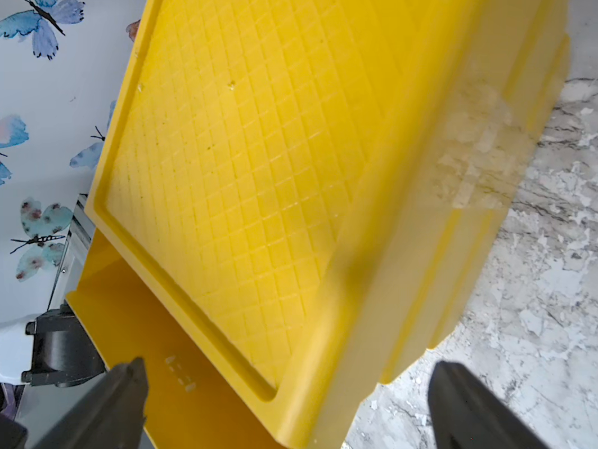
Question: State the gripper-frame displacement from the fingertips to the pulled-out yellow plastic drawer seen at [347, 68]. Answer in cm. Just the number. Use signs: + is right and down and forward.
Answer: (2.5, -5.8, 7.8)

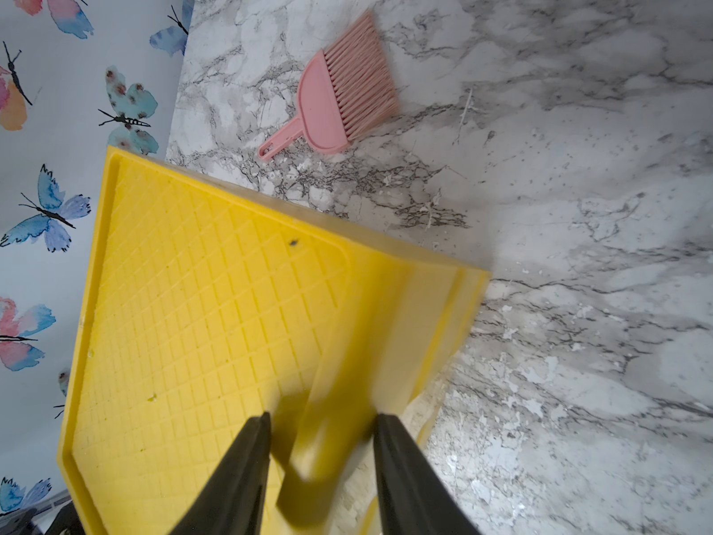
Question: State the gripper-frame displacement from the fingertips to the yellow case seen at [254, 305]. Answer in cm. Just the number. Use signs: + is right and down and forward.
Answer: (-2.2, -3.0, 2.5)

